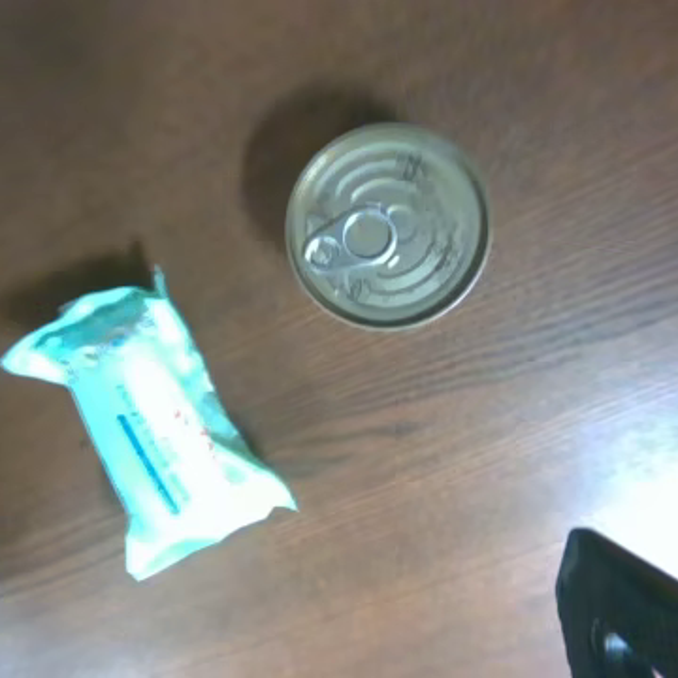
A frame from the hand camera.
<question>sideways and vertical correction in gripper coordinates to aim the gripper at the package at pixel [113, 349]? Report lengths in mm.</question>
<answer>64 mm left / 37 mm down</answer>
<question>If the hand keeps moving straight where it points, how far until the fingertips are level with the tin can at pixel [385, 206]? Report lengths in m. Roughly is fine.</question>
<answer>0.16 m</answer>
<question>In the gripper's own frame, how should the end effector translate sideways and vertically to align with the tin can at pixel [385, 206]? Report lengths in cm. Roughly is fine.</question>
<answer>4 cm right / 2 cm up</answer>
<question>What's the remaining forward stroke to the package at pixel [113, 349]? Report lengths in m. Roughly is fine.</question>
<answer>0.15 m</answer>
